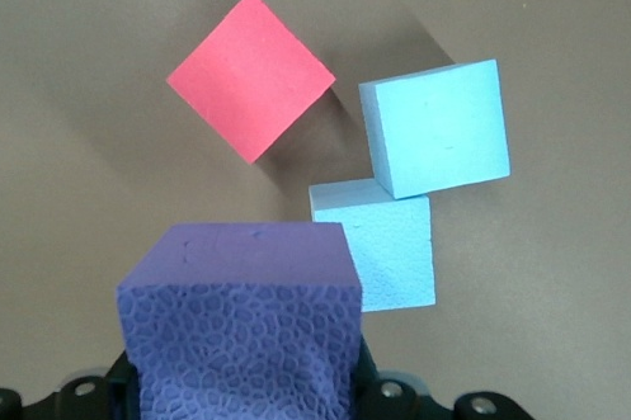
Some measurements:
In the image, the light blue block @ (434,122) is, relative to the pink block @ (250,80), on the right.
To reach the light blue block @ (434,122), the purple block @ (240,312) would have to move horizontally in the image, toward the right.
Toward the purple block @ (240,312), the pink block @ (250,80) must move in the image in this vertical direction: down.
Camera depth of the light blue block @ (434,122) relative to the purple block @ (240,312): farther.
Toward the light blue block @ (434,122), the purple block @ (240,312) must move in the image in this vertical direction: up.
toward the pink block @ (250,80), the camera-relative depth direction for the purple block @ (240,312): farther
